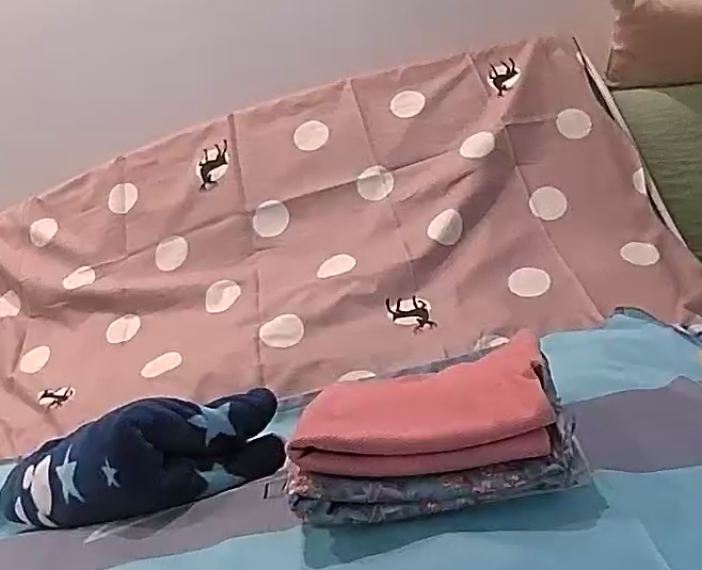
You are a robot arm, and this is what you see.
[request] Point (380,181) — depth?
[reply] Around 1221 mm.
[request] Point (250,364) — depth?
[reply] Around 940 mm.
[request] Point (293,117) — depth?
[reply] Around 1306 mm.
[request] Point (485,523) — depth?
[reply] Around 434 mm.
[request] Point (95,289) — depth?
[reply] Around 1208 mm.
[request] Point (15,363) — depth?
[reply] Around 1162 mm.
